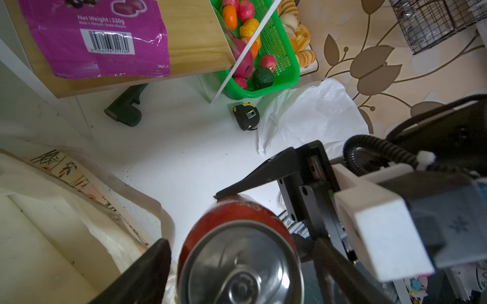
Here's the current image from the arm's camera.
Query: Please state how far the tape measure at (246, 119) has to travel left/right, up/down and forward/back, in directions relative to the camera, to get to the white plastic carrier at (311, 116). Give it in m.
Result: 0.249 m to the right, 0.041 m up, 0.155 m forward.
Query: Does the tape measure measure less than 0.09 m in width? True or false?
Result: True.
